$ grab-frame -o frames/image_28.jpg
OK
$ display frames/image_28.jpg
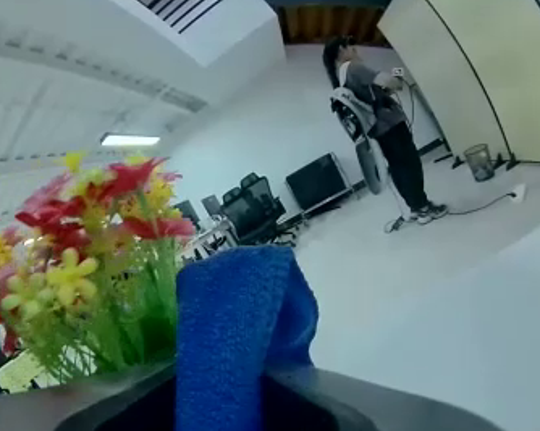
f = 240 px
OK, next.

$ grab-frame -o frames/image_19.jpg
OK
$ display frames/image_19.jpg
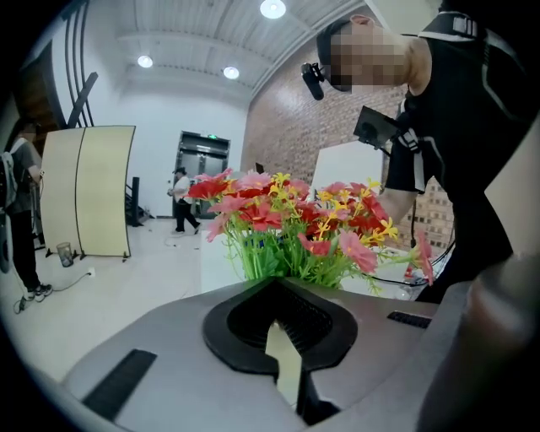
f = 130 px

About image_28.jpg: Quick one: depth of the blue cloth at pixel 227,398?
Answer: 0.06m
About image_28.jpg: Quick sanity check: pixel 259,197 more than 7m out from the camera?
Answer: No
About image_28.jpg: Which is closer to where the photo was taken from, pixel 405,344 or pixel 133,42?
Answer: Pixel 405,344
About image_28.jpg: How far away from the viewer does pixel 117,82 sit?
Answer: 2.27m
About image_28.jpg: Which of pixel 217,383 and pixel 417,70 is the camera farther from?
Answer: Pixel 417,70
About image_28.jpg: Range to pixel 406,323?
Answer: 1.03m
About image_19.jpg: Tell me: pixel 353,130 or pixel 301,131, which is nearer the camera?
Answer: Pixel 353,130
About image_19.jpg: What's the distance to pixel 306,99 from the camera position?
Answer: 1.93m
